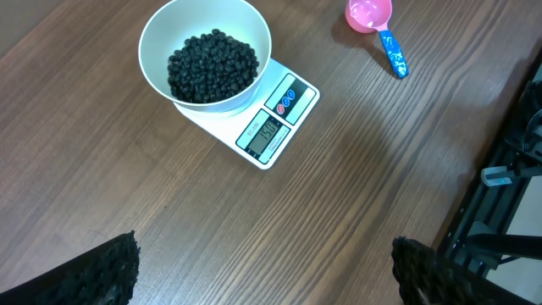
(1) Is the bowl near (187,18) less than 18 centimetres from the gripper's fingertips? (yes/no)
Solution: no
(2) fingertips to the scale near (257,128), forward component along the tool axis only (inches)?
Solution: 12.1 inches ahead.
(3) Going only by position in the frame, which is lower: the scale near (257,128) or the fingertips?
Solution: The fingertips are lower in the frame.
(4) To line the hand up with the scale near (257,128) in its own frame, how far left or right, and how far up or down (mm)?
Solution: Move the gripper 23 millimetres left and 73 millimetres down.
